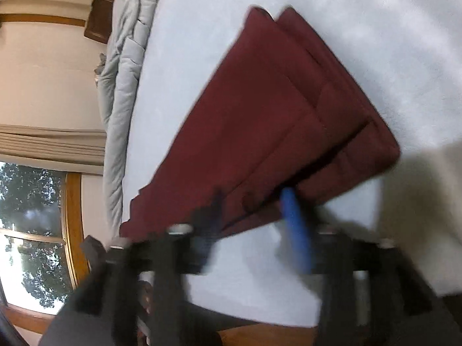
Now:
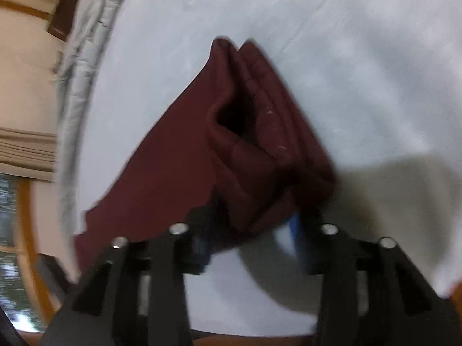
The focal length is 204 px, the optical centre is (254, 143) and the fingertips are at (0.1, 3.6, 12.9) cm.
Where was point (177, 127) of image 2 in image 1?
[223, 97]
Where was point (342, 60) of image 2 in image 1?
[387, 9]
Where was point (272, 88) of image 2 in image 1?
[315, 46]
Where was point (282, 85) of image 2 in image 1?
[326, 41]
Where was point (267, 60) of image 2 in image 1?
[306, 20]
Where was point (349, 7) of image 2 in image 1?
out of view
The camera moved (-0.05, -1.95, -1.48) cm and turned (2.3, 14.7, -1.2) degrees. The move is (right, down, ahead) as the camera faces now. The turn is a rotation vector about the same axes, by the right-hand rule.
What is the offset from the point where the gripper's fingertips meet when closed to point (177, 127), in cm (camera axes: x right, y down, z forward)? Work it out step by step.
Same point in image 1: (223, 97)
Lens distortion: small
With the camera's turn undone = (223, 97) rotated by (-2.3, -14.7, 1.2) degrees = (168, 101)
Shift in y = 101 - 127 = -26 px
Pixels from centre = 101 - 143 = -42 px
Depth = (focal length * move down - pixels from centre * move ahead) / shift = (204 * (-1.95) - (-42) * (-1.48)) / (-26) = (-397.8 - 62.16) / (-26) = -459.96 / (-26) = 17.7 cm
Right of the camera ~ -7.1 cm
Down from the camera ~ -1.5 cm
From the fingertips = (right, down, depth) - fingertips = (-7.1, -1.5, 17.7) - (0.1, 3.6, 12.9) = (-7.2, -5.1, 4.8) cm
Would closing now pinch that exact spot? no
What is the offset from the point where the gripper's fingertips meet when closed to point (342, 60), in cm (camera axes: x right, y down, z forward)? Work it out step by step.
Same point in image 1: (387, 9)
Lens distortion: too large to triangulate
Estimated depth ~ 11.3 cm
Right of the camera ~ 5.6 cm
Down from the camera ~ -5.3 cm
From the fingertips = (right, down, depth) - fingertips = (5.6, -5.3, 11.3) - (0.1, 3.6, 12.9) = (5.5, -8.9, -1.6) cm
Would closing now pinch that exact spot? no
